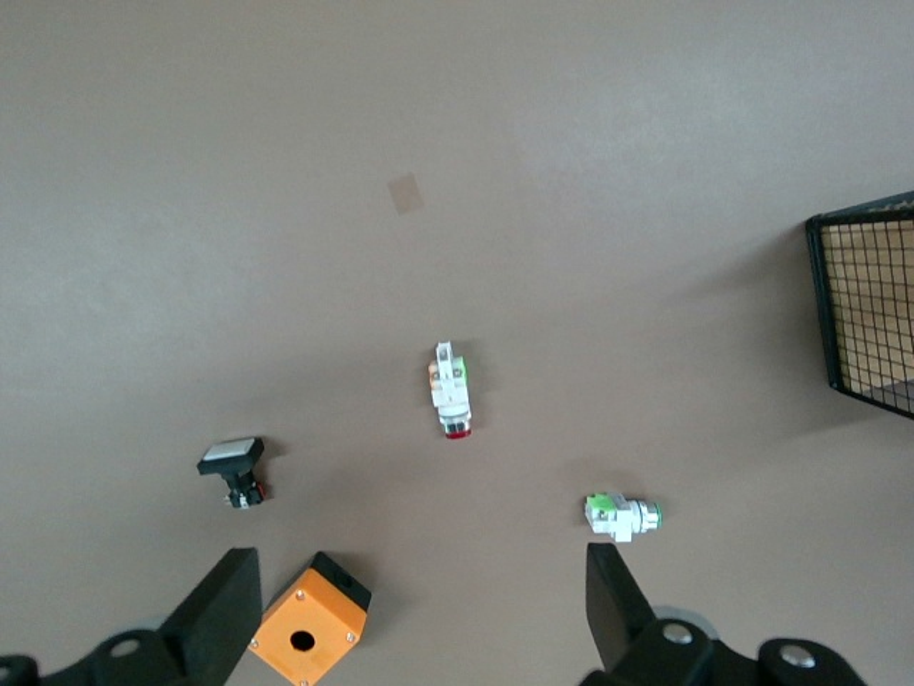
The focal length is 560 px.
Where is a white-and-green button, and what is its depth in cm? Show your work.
Location: (619, 512)
Endpoints: (586, 518), (661, 518)
Size in pixels = 661 - 586 = 75 px
Physical size: about 6.8 cm
Depth = focal length * physical size / size in pixels = 560 * 6.8 / 75 = 50.8 cm
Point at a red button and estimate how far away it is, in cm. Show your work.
Location: (453, 390)
Endpoints: (444, 341), (454, 438)
Size in pixels = sqrt((454 - 444)^2 + (438 - 341)^2) = 98 px
Physical size: about 8.4 cm
Depth = focal length * physical size / size in pixels = 560 * 8.4 / 98 = 48.0 cm
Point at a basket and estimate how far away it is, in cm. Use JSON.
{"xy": [863, 313], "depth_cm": 44.8}
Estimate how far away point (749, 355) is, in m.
0.496
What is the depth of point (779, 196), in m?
0.471
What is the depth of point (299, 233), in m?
0.481
